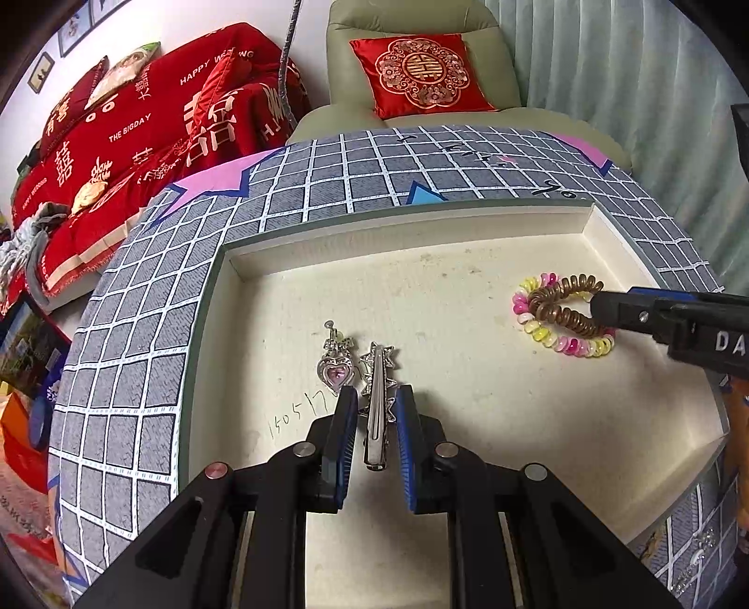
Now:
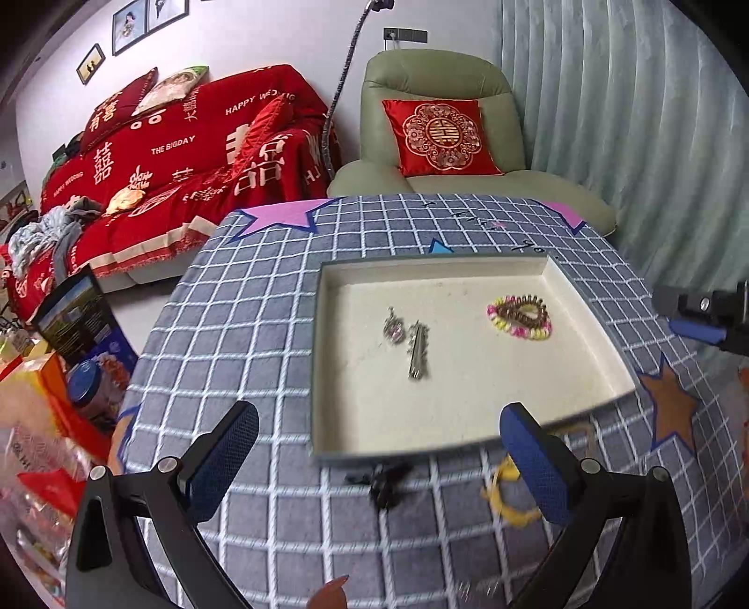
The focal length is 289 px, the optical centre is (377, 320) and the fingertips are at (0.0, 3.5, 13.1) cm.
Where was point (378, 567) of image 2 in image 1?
out of view
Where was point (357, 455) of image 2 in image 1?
out of view
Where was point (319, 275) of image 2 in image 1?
[218, 265]
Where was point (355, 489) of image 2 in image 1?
out of view
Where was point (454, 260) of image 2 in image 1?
[447, 214]
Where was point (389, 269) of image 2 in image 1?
[340, 239]
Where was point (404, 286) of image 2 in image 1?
[367, 266]
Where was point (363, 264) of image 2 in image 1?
[296, 236]
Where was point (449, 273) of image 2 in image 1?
[442, 237]
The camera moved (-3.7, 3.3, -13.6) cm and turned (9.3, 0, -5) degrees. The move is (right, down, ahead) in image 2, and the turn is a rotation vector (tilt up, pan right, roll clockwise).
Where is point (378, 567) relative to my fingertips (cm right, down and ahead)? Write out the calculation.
Same point in image 1: out of view, so can't triangulate
Estimated depth ≈ 13.7 cm
Right of the camera ≈ 0.0 cm
Down from the camera ≈ 16.0 cm
From the fingertips = (right, down, depth) - fingertips = (0.0, 16.0, 13.7) - (0.0, 3.5, 13.1) = (0.0, 12.5, 0.6) cm
Would closing now pinch that exact spot? no
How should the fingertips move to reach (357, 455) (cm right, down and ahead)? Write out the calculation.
Same point in image 1: out of view, so can't triangulate
Estimated depth ≈ 16.5 cm
Right of the camera ≈ -1.2 cm
Down from the camera ≈ 8.3 cm
From the fingertips = (right, down, depth) - fingertips = (-1.2, 8.3, 16.5) - (0.0, 3.5, 13.1) = (-1.2, 4.8, 3.4) cm
Would closing now pinch that exact spot? no
